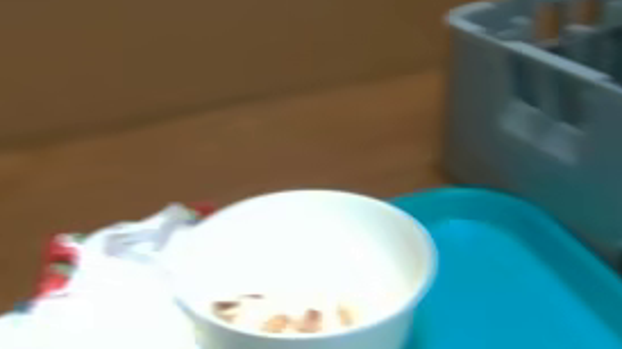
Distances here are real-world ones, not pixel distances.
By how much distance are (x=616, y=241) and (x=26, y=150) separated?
1.436 feet

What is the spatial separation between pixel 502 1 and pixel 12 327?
35.1cm

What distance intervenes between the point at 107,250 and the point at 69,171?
0.762 ft

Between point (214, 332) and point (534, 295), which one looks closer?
point (214, 332)

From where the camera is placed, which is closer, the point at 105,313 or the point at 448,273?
the point at 105,313

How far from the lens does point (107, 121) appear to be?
607 millimetres

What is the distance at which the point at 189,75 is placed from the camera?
609 mm

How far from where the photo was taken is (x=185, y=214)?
37.1 centimetres

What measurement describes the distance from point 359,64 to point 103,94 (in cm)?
21.9

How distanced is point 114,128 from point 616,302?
411mm

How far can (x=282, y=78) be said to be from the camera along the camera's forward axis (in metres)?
0.632

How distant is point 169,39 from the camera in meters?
0.591

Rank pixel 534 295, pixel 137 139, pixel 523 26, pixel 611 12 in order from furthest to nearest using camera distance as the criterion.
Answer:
pixel 137 139 > pixel 611 12 > pixel 523 26 > pixel 534 295

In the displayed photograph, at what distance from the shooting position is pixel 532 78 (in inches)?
16.18

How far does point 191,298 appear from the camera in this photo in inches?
13.73

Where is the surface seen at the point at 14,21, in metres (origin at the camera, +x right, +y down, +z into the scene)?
(-0.227, -0.117, 0.553)

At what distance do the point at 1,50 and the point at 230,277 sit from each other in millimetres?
307

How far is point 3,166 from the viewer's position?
0.562 meters

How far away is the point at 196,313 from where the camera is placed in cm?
30.8

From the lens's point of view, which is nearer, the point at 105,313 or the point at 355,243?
the point at 105,313

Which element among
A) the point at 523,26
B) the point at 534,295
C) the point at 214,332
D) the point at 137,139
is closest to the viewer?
the point at 214,332

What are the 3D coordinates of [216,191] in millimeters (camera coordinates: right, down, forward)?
(-65, 12, 505)

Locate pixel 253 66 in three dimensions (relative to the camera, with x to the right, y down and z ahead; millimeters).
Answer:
(-50, -90, 621)
